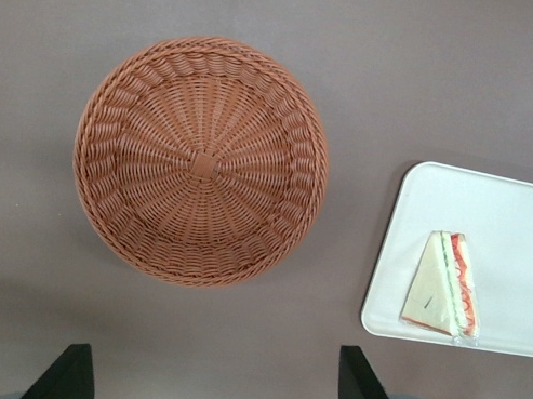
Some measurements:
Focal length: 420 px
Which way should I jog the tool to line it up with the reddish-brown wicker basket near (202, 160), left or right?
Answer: left
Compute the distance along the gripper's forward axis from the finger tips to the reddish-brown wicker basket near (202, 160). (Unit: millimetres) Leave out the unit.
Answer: 371
